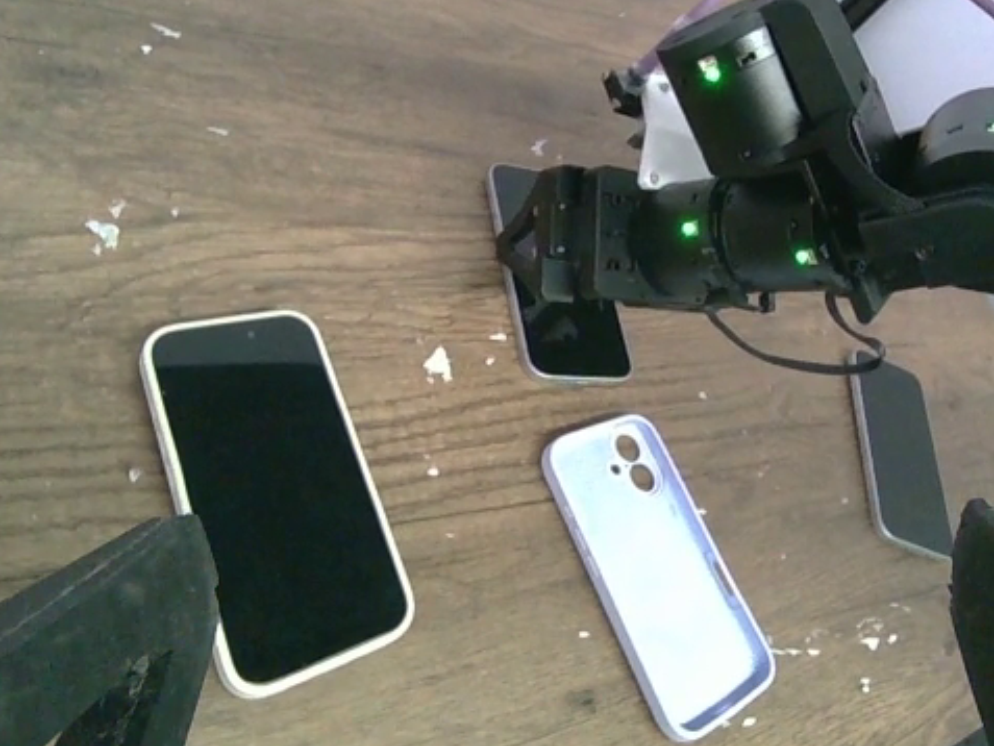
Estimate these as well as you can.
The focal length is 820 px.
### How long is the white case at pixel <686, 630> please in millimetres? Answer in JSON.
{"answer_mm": 152}

